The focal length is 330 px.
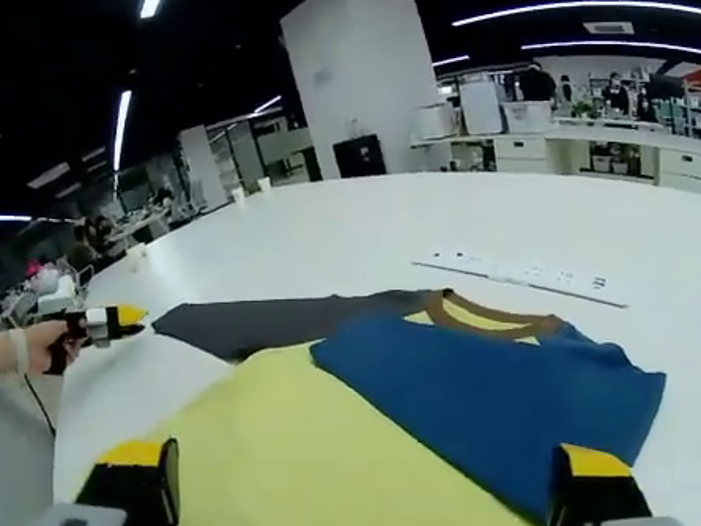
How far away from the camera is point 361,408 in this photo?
0.780ft

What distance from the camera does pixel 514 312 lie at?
0.985 feet

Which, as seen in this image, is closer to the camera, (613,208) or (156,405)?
(156,405)

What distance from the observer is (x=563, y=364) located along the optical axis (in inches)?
8.22

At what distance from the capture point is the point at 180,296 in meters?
0.600

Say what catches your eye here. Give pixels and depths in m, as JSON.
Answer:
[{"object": "template", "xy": [515, 277], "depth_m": 0.355}, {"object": "garment", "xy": [358, 471], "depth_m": 0.185}, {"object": "brown collar", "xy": [484, 312], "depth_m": 0.307}, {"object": "blue sleeve", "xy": [498, 392], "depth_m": 0.208}]

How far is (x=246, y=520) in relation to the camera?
161 millimetres

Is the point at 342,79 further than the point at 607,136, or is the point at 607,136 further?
the point at 342,79

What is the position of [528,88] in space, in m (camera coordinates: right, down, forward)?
(2.063, -2.108, 3.120)

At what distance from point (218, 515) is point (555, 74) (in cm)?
658.9

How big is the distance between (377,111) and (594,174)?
2783 millimetres

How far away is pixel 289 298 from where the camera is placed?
0.461 meters

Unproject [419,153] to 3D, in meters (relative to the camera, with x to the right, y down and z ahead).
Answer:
(0.601, -0.969, 2.763)

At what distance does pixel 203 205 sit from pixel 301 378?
5.585m

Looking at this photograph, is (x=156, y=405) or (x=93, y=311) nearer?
(x=156, y=405)

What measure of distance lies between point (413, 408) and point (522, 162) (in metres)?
2.145

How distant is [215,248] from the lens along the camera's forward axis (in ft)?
2.906

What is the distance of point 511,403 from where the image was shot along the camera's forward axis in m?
0.196
